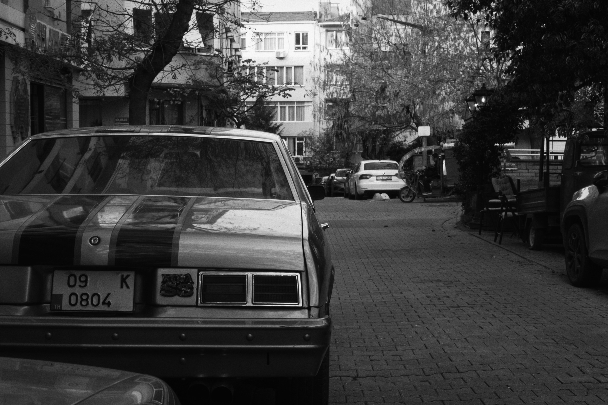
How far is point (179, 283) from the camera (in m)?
3.324
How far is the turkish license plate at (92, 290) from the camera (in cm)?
332.5
